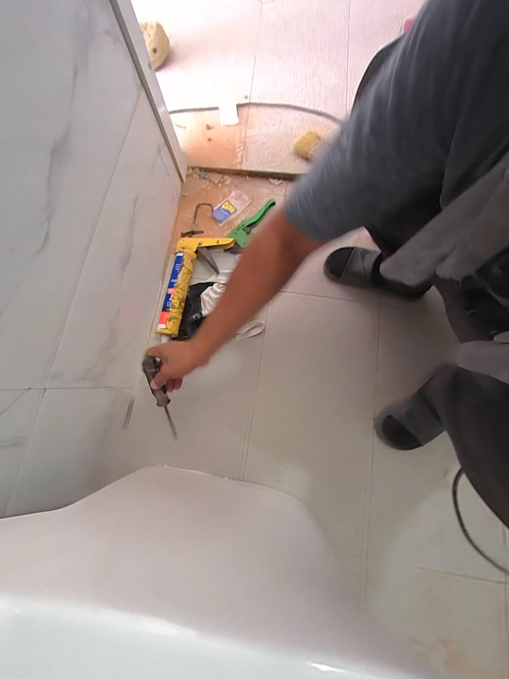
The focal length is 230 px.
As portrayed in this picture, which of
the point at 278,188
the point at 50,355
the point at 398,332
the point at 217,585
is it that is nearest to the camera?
the point at 217,585

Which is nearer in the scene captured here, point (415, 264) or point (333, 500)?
point (415, 264)

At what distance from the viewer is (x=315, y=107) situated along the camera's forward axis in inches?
28.88

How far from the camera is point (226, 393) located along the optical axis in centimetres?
58.6

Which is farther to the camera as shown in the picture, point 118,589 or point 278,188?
point 278,188

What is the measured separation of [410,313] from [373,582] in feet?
2.087

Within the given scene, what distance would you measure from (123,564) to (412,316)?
0.748 meters

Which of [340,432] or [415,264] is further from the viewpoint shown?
[340,432]

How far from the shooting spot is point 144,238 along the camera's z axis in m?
0.721

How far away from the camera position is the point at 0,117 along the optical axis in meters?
0.566

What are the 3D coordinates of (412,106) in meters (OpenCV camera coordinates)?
(0.117, -0.172, 0.169)

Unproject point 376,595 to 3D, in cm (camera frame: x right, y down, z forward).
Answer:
(26.2, 54.8, 49.1)

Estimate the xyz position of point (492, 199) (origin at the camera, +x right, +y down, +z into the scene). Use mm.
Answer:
(176, -103, 169)

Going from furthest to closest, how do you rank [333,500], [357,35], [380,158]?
[357,35], [333,500], [380,158]

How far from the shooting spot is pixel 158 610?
0.620ft

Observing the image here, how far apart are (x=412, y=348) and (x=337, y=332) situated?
0.679 feet

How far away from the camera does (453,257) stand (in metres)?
0.213

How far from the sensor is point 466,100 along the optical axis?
0.491 feet

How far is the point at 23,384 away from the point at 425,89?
0.520 m

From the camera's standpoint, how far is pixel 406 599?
496 mm

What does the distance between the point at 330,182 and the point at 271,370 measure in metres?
0.437

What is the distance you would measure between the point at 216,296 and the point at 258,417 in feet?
1.050

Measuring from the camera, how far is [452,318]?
44.7 cm
